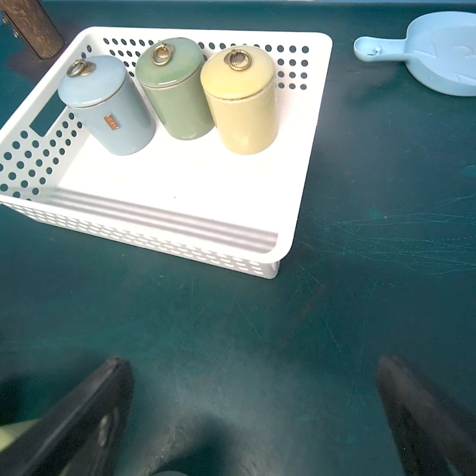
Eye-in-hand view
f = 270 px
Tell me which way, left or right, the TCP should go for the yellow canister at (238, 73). left
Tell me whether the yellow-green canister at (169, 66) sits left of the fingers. yes
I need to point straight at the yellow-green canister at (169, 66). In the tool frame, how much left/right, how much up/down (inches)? 3.7 inches to the left, then 4.1 inches up
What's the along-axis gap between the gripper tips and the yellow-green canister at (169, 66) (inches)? ~11.0 inches
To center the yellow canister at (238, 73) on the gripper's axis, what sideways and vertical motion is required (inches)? 0.6 inches to the left, then 3.8 inches up
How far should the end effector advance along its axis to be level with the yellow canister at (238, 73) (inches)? ~9.9 inches
